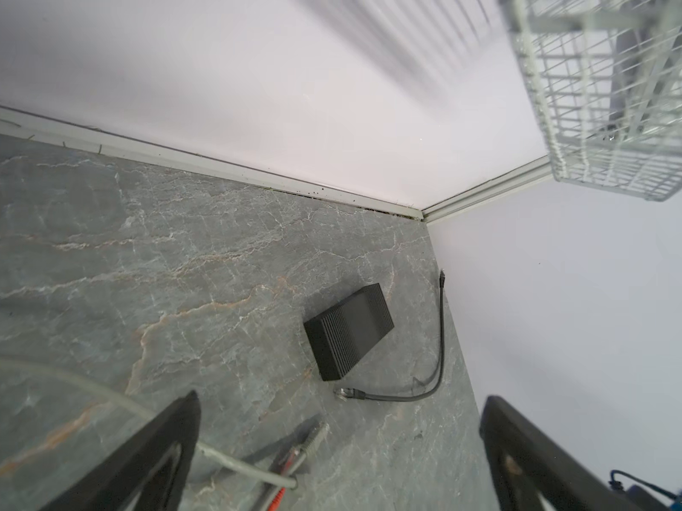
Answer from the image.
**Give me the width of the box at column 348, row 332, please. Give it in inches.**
2.9 inches

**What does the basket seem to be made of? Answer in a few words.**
White-coated metal wire

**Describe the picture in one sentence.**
Two dark gripper fingers are over a gray marble-patterned surface with a black ribbed block, a short black cable, a pale cord and a red and light-colored item, with white walls behind and a white wire basket at the upper right.

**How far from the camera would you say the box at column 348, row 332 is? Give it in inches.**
13.6 inches

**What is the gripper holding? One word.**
Nothing

